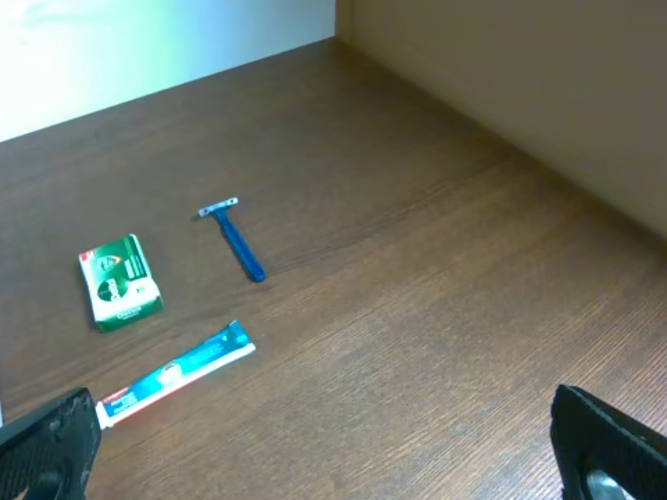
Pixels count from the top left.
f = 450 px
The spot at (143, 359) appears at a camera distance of 15.0 inches.
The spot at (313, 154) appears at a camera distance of 22.7 inches.
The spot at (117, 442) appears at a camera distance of 13.2 inches.
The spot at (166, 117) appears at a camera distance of 24.8 inches.
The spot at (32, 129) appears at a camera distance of 23.7 inches.
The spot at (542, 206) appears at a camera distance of 20.4 inches.
